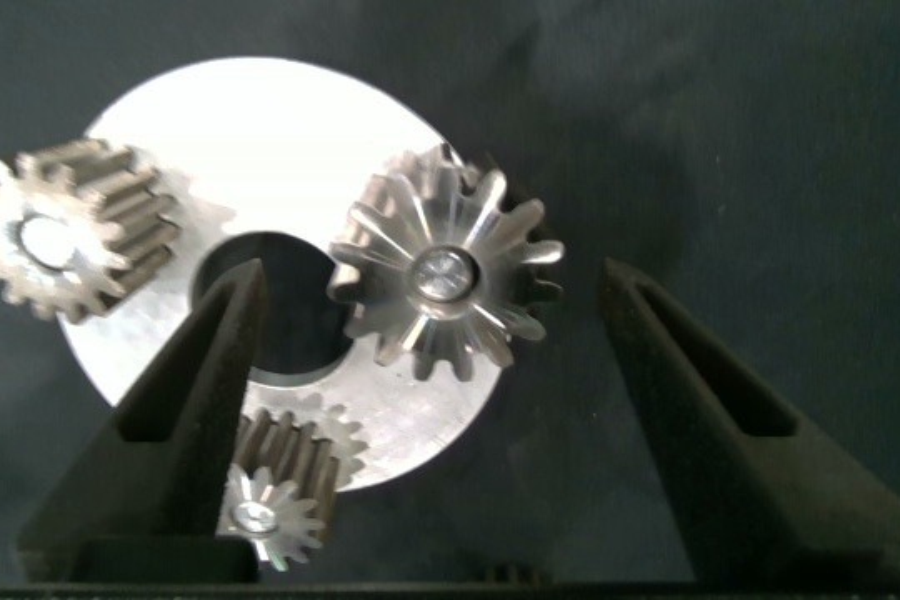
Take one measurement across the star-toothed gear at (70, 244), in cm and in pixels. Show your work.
Real span ≈ 4.0 cm
Opposite edges: (51, 148), (85, 316)
Apparent span = √((85 − 51)² + (316 − 148)²) = 171 px
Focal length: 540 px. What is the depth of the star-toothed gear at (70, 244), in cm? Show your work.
Depth = focal length × real span ÷ apparent span = 540 × 4.0 ÷ 171 = 12.6 cm
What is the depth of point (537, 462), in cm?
18.0
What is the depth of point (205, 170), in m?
0.137
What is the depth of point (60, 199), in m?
0.120
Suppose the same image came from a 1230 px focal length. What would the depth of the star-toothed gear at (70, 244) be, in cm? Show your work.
Depth = focal length × real span ÷ apparent span = 1230 × 4.0 ÷ 171 = 28.8 cm
